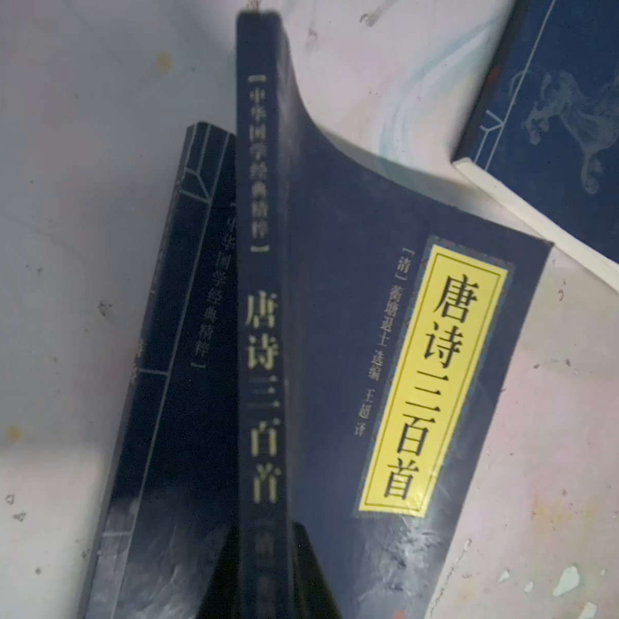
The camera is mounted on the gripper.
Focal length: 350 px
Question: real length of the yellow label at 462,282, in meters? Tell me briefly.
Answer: Probably 0.085m.

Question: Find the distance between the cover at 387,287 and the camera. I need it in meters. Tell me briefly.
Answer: I'd estimate 0.110m.

